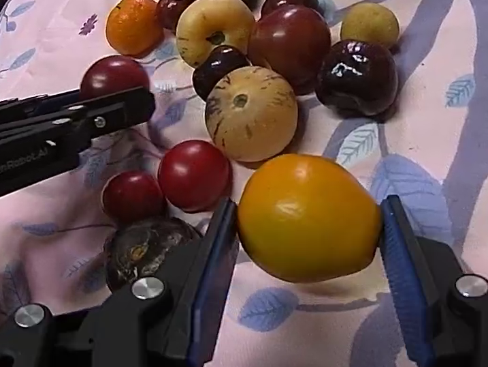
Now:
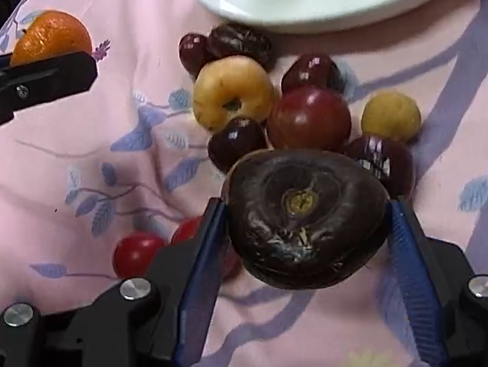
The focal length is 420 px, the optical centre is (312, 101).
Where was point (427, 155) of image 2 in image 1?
[408, 61]
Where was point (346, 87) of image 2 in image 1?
[325, 13]
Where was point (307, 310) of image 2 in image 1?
hidden
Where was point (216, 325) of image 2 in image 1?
hidden
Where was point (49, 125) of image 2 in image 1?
hidden
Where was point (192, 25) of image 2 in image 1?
out of view
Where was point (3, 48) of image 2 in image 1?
out of view
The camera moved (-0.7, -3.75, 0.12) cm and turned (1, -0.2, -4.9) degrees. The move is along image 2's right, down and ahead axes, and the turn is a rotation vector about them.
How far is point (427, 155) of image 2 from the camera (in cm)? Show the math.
Same point in image 1: (408, 61)
Lens distortion: small
With the camera's turn undone = (408, 61) rotated by (-1, 0.2, 4.9) degrees = (412, 77)
Shift in y = 77 - 155 = -78 px
Pixels from centre = 77 - 101 = -24 px
Depth = (focal length * move down - pixels from centre * move ahead) / shift = (420 * (-3.75) - (-24) * 0.12) / (-78) = (-1575 - (-2.88)) / (-78) = -1572.12 / (-78) = 20.2 cm
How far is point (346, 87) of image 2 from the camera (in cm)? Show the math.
Same point in image 1: (325, 13)
Lens distortion: small
With the camera's turn undone = (325, 13) rotated by (-1, 0.2, 4.9) degrees = (334, 22)
Shift in y = 22 - 87 = -65 px
Pixels from centre = 22 - 101 = -79 px
Depth = (focal length * move down - pixels from centre * move ahead) / shift = (420 * (-3.75) - (-79) * 0.12) / (-65) = (-1575 - (-9.48)) / (-65) = -1565.52 / (-65) = 24.1 cm
